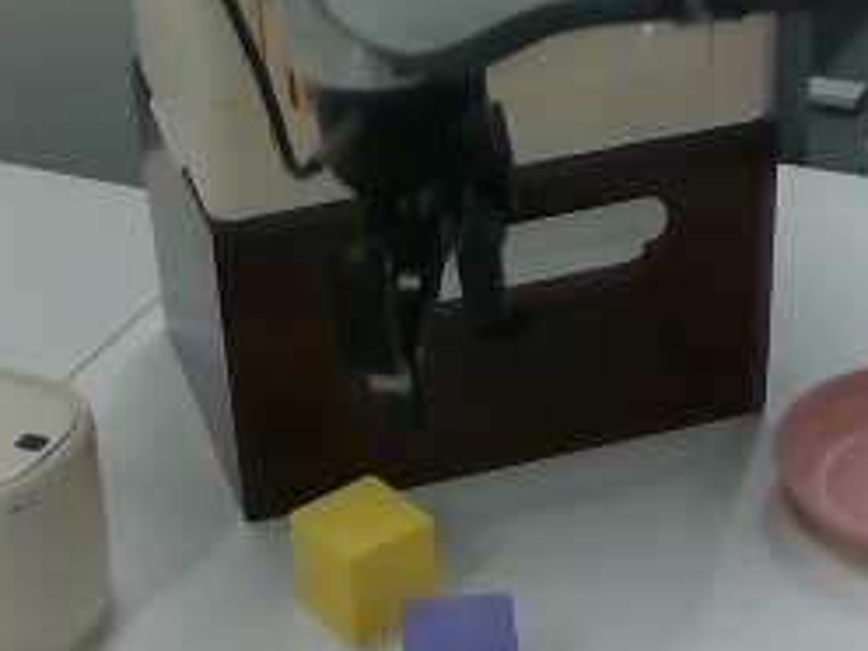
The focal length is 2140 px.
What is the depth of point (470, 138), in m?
0.90
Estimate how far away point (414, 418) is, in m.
0.95
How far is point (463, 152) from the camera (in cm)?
90.0
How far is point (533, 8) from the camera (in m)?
0.71
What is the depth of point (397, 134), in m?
0.89
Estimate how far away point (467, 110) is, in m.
0.89
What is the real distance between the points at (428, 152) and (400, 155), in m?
0.01
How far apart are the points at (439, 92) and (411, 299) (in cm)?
9.8
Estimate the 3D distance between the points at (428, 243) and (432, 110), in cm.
6.9
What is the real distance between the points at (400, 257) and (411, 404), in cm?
7.0
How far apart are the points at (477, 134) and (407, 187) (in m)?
0.04
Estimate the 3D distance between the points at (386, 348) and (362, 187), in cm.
6.9
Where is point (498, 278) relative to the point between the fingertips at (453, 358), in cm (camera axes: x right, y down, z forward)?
2.3, -3.8, 1.5
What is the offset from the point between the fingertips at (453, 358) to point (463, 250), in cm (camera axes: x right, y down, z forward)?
0.6, -5.2, 1.4
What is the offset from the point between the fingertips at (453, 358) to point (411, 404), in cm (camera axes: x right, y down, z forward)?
-2.2, 2.1, -5.0
